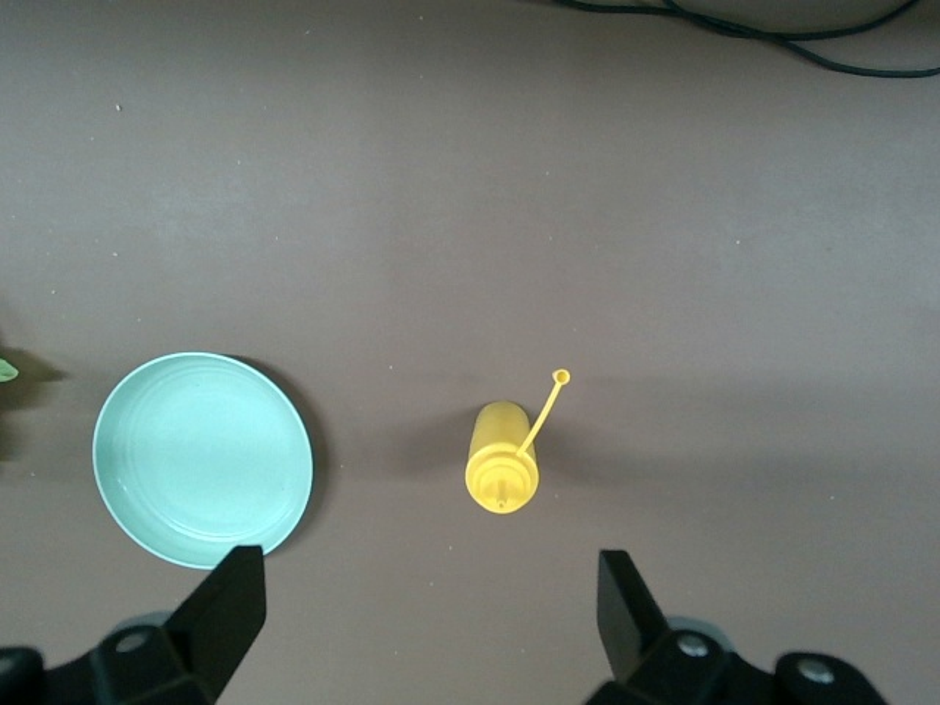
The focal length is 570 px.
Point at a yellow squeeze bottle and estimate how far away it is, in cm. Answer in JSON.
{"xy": [501, 463], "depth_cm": 36.2}
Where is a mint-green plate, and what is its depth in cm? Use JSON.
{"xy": [203, 456], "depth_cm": 51.9}
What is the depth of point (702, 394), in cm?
49.7
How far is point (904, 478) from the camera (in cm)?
50.0
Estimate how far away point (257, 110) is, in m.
0.484
